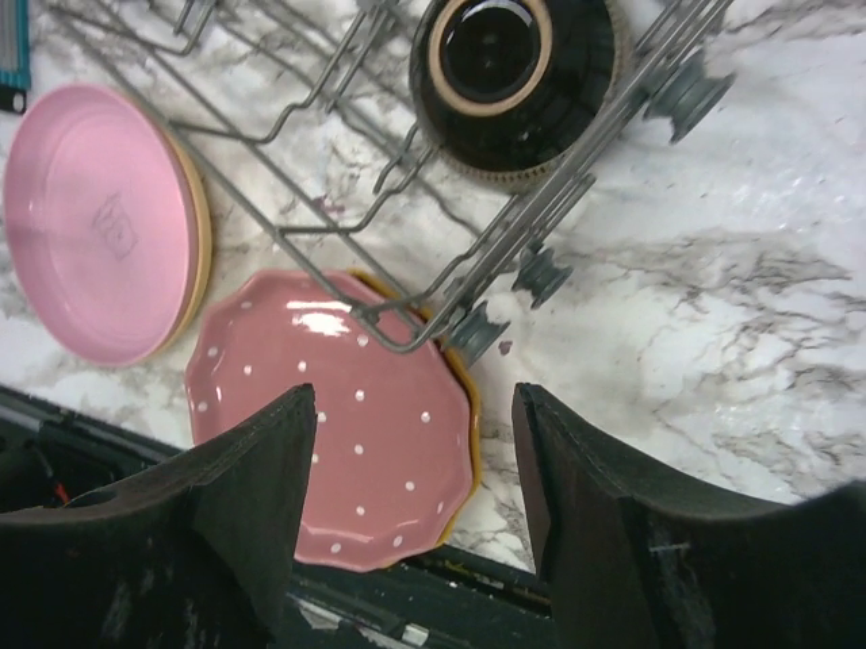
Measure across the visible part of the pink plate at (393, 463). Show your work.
Actual span ≈ 19.3 cm
Opposite edges: (230, 296), (439, 537)
Span in the image = √((439 - 230)² + (537 - 296)²) = 319 px
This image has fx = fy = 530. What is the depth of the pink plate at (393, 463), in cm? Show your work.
Depth = focal length · actual span / span in the image = 530 · 19.3 / 319 = 32.1 cm
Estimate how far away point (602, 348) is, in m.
0.29
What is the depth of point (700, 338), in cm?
27.4
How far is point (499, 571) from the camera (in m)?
0.34
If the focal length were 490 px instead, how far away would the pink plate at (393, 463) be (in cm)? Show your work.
Depth = focal length · actual span / span in the image = 490 · 19.3 / 319 = 29.6 cm
